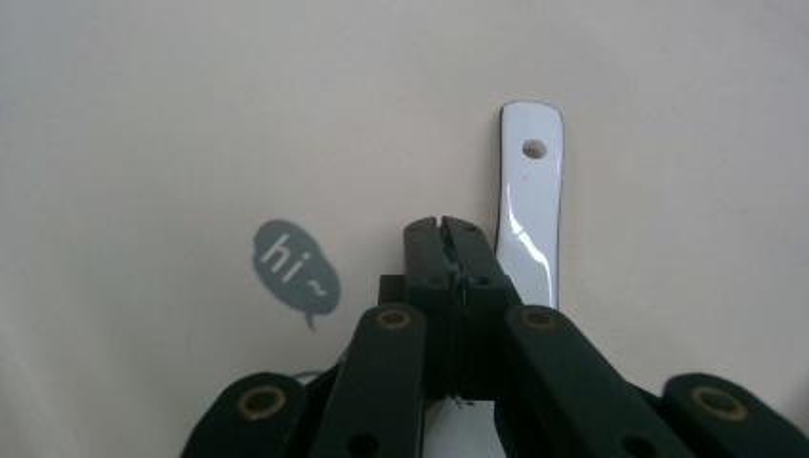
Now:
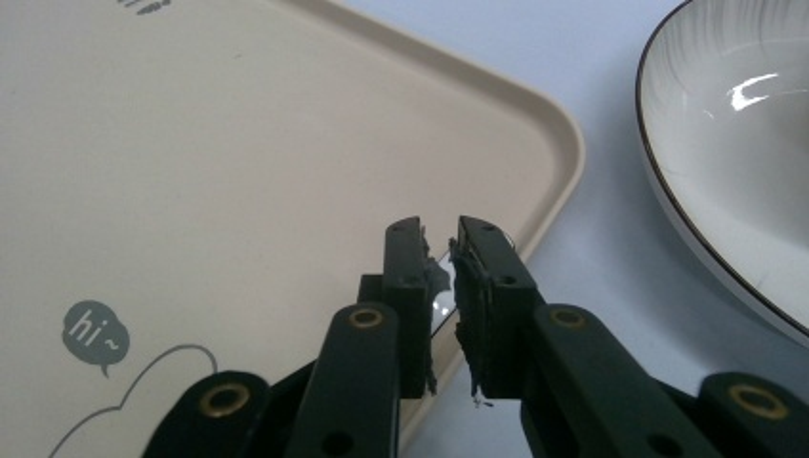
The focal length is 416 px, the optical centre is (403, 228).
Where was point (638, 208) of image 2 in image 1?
out of view
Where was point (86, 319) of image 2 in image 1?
[283, 246]
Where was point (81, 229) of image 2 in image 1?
[269, 119]
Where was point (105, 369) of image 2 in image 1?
[311, 319]
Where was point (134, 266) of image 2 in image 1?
[342, 185]
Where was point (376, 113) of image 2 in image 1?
[694, 23]
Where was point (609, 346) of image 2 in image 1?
on the gripper
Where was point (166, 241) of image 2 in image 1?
[385, 158]
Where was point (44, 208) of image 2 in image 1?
[220, 80]
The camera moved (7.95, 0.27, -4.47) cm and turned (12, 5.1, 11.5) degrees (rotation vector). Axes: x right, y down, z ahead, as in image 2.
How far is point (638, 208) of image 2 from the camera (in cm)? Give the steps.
Same point in image 1: out of view, so can't triangulate
Depth ≈ 16.4 cm
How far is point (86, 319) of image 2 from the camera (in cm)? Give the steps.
Same point in image 1: (283, 246)
Lens distortion: small
Corrected for the turn = (283, 246) rotated by (-12, -5.1, -11.5) degrees = (252, 366)
Parallax in x = 252 - 86 = 166 px
Pixels from centre = 252 - 403 = -151 px
Depth = (focal length · move right - pixels from centre · move ahead) / parallax = (416 · 7.95 - (-151) · (-4.47)) / 166 = (3307.2 - 674.97) / 166 = 2632.23 / 166 = 15.9 cm
